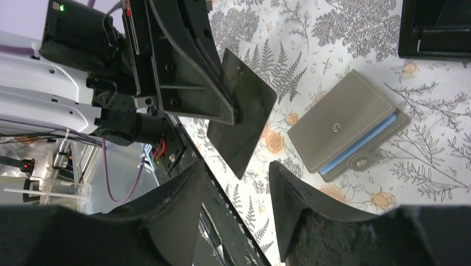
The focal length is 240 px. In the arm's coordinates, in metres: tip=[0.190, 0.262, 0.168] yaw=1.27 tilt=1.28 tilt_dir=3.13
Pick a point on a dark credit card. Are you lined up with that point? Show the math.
Dark credit card: at (244, 124)
Going straight down, the gripper lands at: (338, 182)
Offset right in the picture ~ 0.000 m
Offset up in the picture ~ 0.028 m
Picture right, in the arm's axes = (cos(yaw), sin(yaw)) = (cos(1.27), sin(1.27)) = (0.296, 0.955)
Picture up, in the arm's axes = (-sin(yaw), cos(yaw)) = (-0.955, 0.296)
Move = offset right * picture right + offset up * picture up = 0.000 * (0.296, 0.955) + 0.028 * (-0.955, 0.296) = (-0.027, 0.008) m
New position = tip + move = (0.190, 0.262) + (-0.027, 0.008) = (0.163, 0.270) m
Distance to move = sqrt((-0.027)**2 + 0.008**2) = 0.028 m
Lined up (within 0.02 m)? 0.028 >= 0.02, so no
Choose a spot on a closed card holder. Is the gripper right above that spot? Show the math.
Closed card holder: at (341, 127)
Going straight down, the gripper lands at: (338, 182)
Offset right in the picture ~ 0.019 m
Offset up in the picture ~ 0.052 m
Picture right, in the arm's axes = (cos(yaw), sin(yaw)) = (cos(1.27), sin(1.27)) = (0.296, 0.955)
Picture up, in the arm's axes = (-sin(yaw), cos(yaw)) = (-0.955, 0.296)
Move = offset right * picture right + offset up * picture up = 0.019 * (0.296, 0.955) + 0.052 * (-0.955, 0.296) = (-0.044, 0.034) m
New position = tip + move = (0.190, 0.262) + (-0.044, 0.034) = (0.146, 0.296) m
Distance to move = sqrt((-0.044)**2 + 0.034**2) = 0.056 m
Lined up (within 0.02 m)? 0.056 >= 0.02, so no
